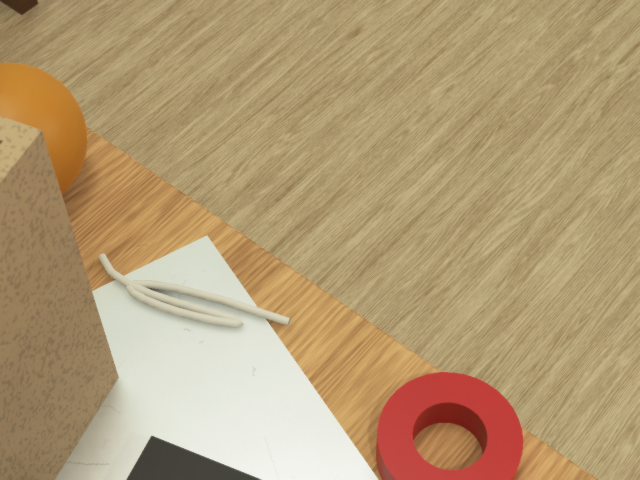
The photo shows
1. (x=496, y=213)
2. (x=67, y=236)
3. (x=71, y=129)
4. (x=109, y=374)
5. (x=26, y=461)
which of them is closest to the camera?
(x=67, y=236)

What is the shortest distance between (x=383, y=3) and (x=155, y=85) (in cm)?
42.8

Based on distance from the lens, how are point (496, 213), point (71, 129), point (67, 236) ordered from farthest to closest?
point (496, 213), point (71, 129), point (67, 236)

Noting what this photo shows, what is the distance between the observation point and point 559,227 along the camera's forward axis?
1660 millimetres

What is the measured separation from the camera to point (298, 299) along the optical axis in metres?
0.545

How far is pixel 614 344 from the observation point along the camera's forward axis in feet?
5.052

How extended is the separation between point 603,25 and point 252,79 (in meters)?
0.608

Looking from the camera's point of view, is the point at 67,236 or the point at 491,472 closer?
the point at 67,236

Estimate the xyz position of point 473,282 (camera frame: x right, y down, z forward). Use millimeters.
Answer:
(220, 61, 1604)

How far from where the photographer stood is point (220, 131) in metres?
1.781

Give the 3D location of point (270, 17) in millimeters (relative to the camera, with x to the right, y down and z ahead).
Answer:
(-86, -384, 1938)

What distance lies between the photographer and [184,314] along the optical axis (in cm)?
53.6

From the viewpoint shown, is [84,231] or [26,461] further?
[84,231]

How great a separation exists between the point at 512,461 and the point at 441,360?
1.061m

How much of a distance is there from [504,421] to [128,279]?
0.637 feet

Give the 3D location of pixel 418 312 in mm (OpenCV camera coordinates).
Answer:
(138, 102, 1574)

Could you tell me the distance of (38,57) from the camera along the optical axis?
1.885 metres

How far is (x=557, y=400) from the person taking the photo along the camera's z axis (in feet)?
4.886

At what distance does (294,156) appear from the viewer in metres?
1.749

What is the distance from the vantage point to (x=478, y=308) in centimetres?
157.7

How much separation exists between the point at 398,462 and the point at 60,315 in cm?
15.3

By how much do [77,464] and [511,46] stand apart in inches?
59.85
